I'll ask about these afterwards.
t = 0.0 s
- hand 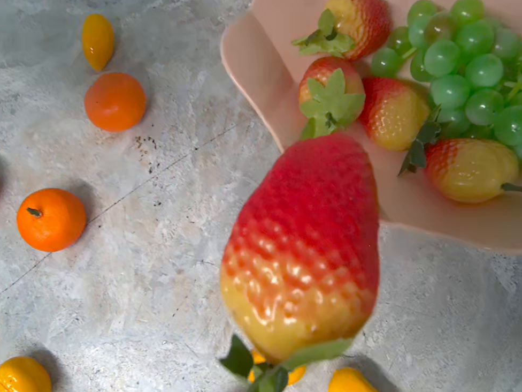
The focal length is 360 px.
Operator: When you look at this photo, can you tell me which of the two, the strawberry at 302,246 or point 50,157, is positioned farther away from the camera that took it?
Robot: point 50,157
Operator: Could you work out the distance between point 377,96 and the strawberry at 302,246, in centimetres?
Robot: about 16.7 cm
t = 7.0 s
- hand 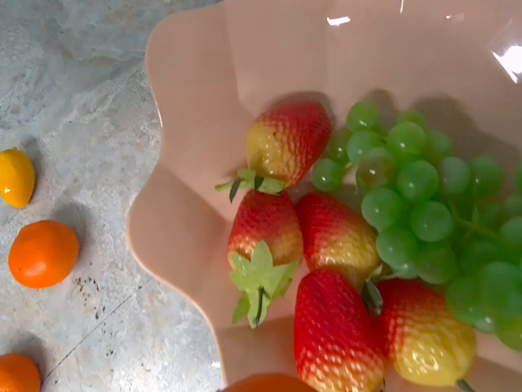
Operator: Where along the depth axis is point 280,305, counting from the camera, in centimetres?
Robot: about 19.5 cm
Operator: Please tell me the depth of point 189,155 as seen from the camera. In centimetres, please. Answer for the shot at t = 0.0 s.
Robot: about 27.3 cm
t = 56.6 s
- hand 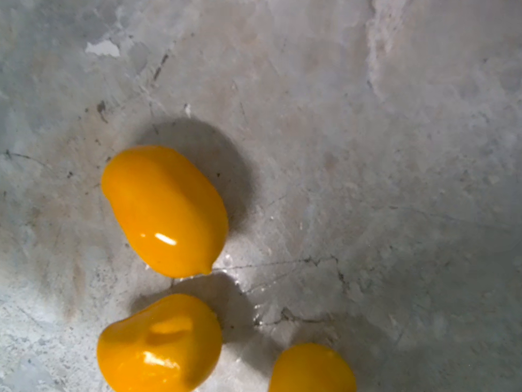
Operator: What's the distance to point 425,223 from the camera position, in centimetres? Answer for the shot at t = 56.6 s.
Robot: about 9.6 cm
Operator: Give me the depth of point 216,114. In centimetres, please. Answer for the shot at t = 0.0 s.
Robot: about 27.9 cm
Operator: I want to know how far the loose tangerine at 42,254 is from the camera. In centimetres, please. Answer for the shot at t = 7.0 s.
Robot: about 23.2 cm
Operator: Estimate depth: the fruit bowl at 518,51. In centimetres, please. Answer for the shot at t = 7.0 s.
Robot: about 19.0 cm
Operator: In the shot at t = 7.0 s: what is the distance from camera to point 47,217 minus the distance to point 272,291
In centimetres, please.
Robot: about 9.0 cm
